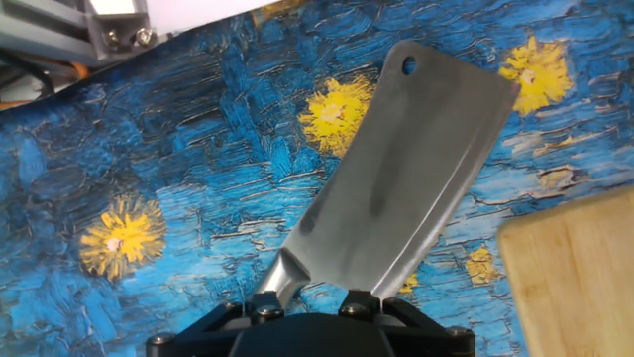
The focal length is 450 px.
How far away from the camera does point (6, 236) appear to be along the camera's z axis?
1.029 ft

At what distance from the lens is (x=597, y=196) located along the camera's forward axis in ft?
0.92

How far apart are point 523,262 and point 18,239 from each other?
33.9 centimetres

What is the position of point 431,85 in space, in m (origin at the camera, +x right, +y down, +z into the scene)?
(0.071, -0.057, 0.286)

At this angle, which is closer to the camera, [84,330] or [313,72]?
[313,72]

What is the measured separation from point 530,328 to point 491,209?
7.7 cm

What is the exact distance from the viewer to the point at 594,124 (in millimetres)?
284

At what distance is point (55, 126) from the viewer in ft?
1.00

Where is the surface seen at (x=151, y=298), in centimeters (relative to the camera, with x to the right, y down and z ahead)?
(-11.7, 8.6, 31.1)

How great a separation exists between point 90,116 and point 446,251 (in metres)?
0.26

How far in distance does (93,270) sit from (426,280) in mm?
228

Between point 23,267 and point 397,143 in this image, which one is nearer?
point 397,143

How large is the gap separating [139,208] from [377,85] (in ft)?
0.59

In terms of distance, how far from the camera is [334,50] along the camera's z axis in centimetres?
29.1

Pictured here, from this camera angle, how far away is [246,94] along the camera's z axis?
0.30m

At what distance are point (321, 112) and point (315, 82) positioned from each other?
20 millimetres

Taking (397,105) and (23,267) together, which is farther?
(23,267)

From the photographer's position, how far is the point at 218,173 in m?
0.30

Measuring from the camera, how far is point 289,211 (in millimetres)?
300

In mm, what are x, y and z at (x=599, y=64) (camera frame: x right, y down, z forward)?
(175, -68, 281)

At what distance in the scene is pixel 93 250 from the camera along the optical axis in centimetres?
31.1
